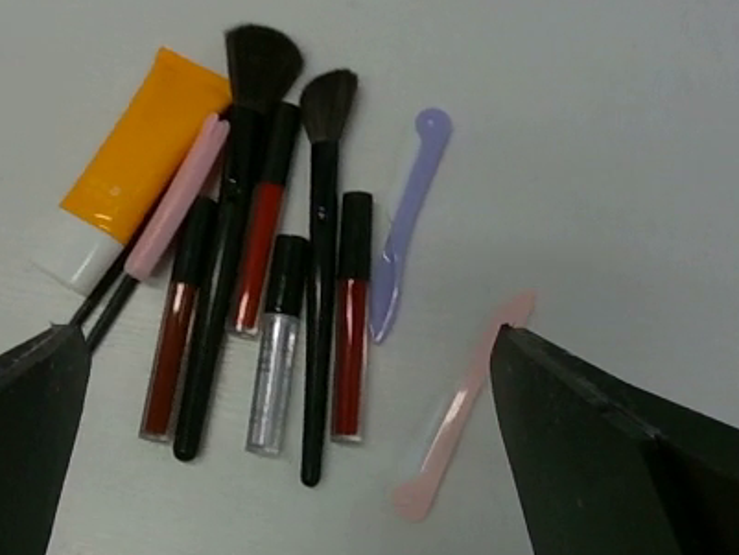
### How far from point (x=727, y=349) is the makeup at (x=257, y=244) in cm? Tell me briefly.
Roughly 19.2 centimetres.

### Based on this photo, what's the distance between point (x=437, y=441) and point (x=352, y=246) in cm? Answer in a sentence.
The distance is about 8.4 centimetres.

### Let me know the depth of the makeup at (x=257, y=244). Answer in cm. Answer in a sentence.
The makeup at (x=257, y=244) sits about 30.1 centimetres away.

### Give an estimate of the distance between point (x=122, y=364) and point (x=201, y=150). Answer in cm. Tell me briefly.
Close to 9.7 centimetres.

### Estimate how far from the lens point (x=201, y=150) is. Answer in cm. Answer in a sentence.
It's 30.2 centimetres away.

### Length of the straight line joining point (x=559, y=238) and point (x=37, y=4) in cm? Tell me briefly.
Best guess: 26.9 centimetres.

